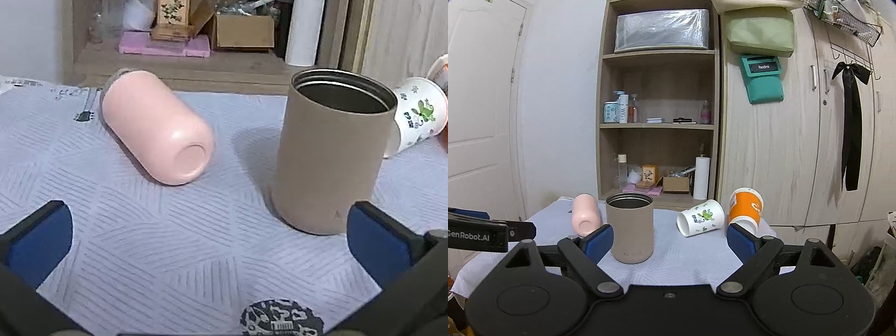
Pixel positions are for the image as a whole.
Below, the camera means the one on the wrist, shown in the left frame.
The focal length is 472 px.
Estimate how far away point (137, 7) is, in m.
0.965
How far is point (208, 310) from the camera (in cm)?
25.4
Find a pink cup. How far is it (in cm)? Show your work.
Pixel: (158, 128)
Edges: (129, 153), (182, 100)
Apparent size = sqrt((182 - 129)**2 + (153 - 100)**2) = 75 px
Physical size ~ 6.1 cm
Distance from the camera = focal length * physical size / apparent size = 472 * 6.1 / 75 = 38.4 cm
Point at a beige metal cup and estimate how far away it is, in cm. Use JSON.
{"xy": [331, 150], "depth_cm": 29.6}
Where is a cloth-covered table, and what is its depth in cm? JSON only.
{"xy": [174, 257], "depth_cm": 29.6}
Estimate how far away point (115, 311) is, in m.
0.246
